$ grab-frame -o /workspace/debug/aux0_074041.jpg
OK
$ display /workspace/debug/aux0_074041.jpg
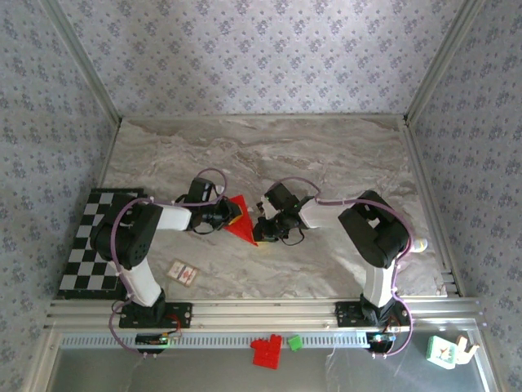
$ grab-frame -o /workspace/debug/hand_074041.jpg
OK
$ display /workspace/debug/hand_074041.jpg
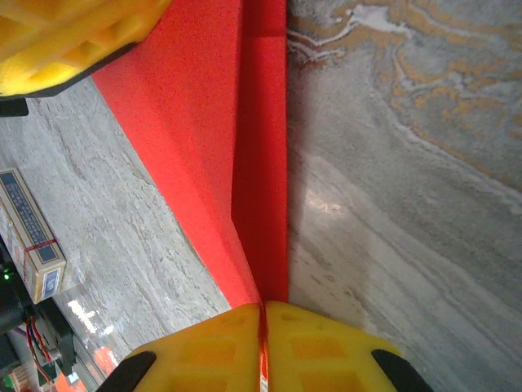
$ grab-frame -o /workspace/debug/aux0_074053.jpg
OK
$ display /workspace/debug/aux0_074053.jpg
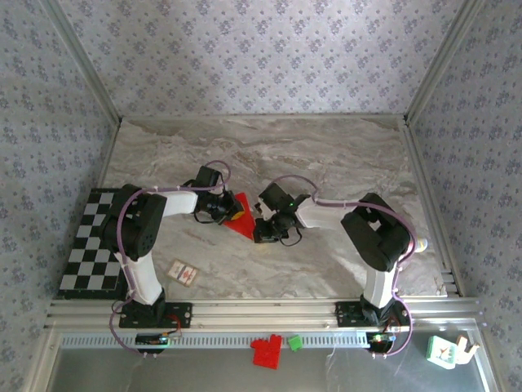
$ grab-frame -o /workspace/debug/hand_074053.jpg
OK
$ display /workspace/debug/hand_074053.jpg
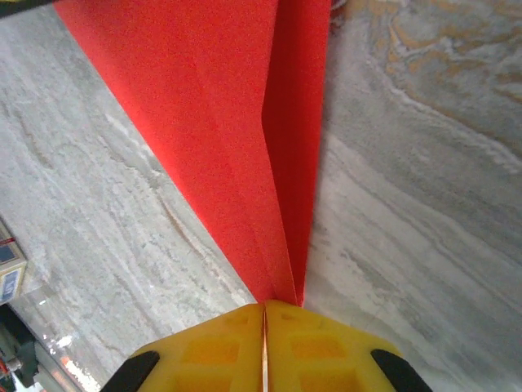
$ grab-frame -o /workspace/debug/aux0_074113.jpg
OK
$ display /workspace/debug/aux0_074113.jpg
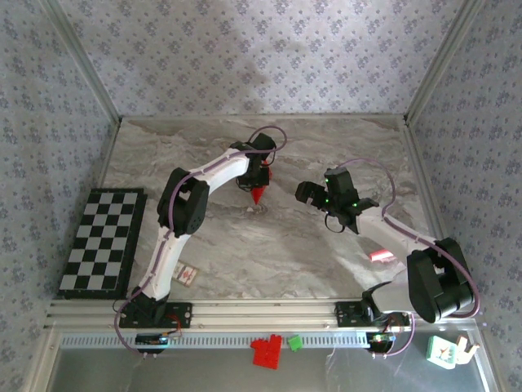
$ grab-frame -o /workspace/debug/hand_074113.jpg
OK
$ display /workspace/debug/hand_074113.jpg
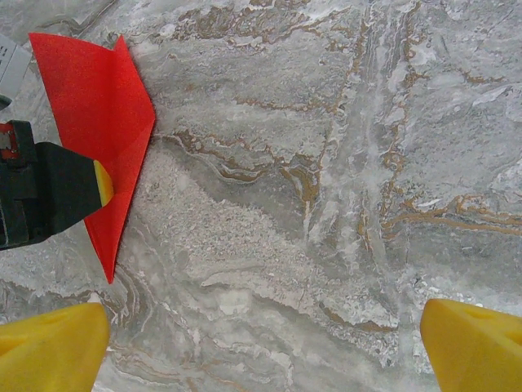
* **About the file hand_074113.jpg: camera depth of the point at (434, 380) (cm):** 14.5
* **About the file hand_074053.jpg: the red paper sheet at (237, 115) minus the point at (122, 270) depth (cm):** -6.0
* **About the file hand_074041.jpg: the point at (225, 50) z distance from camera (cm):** 7.3
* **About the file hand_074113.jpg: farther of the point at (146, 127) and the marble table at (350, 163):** point at (146, 127)
